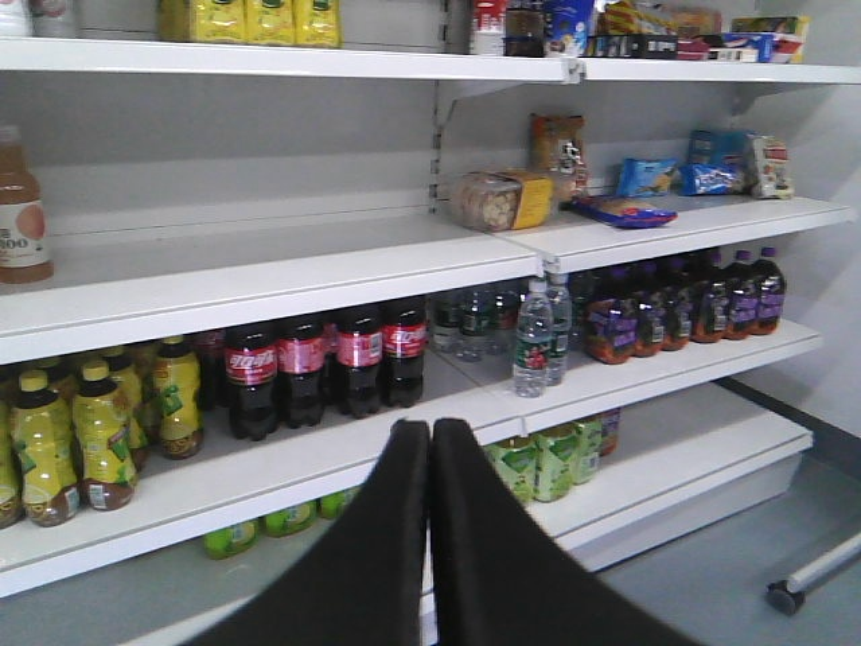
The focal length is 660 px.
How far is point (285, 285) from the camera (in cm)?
89.4
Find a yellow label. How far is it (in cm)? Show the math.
Position in the image: (261, 34)
Endpoints: (246, 22), (292, 22)
Size in the image = 292 - 246 = 46 px
Actual size ≈ 5.6 cm
Distance = focal length * actual size / size in the image = 660 * 5.6 / 46 = 80.3 cm
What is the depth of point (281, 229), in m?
1.159
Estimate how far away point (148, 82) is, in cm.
101.4
